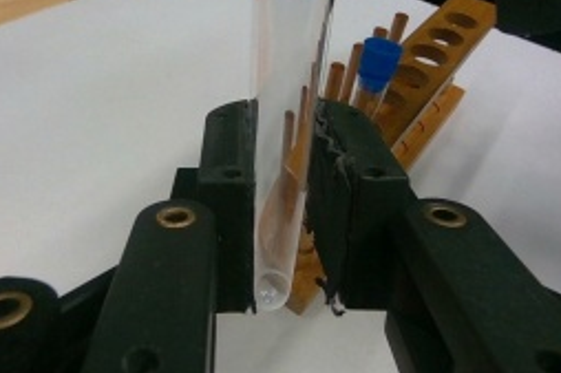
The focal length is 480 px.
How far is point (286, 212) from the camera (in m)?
0.096
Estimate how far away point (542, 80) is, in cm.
43.4
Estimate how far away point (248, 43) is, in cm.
43.0
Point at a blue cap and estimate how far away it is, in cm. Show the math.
Position in the image: (380, 56)
Edges: (372, 91), (385, 40)
Span in pixels = sqrt((385 - 372)^2 + (91 - 40)^2) = 53 px
True span: about 2.2 cm
Distance from the camera = focal length * true span / span in pixels = 480 * 2.2 / 53 = 19.9 cm
